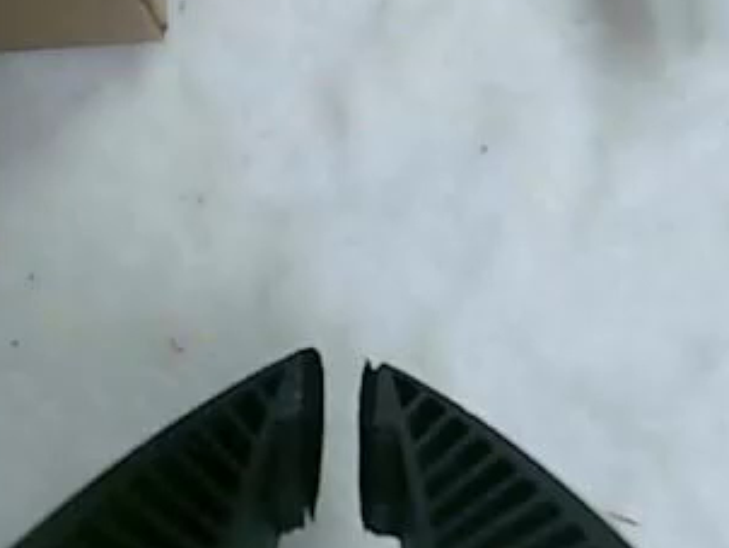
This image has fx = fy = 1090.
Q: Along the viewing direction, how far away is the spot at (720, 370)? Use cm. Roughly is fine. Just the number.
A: 14
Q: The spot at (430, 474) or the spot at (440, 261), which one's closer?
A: spot at (430, 474)
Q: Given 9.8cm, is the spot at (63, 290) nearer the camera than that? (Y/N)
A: N.
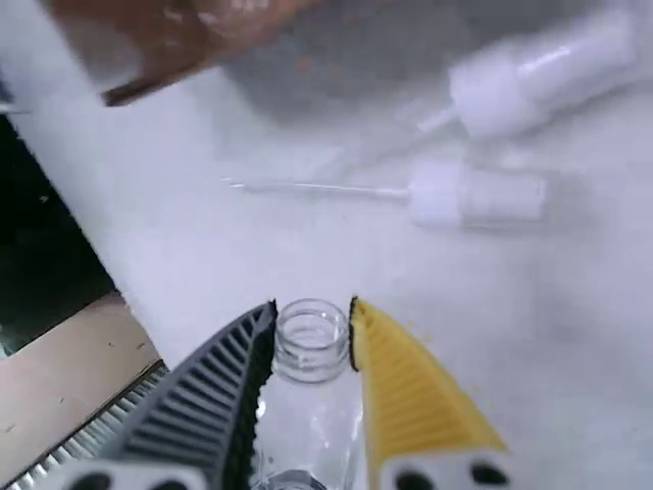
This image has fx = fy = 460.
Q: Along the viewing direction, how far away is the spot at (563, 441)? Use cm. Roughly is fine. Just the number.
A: 18
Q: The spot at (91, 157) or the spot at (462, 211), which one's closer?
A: spot at (462, 211)
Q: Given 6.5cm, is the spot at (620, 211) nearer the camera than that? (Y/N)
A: N.
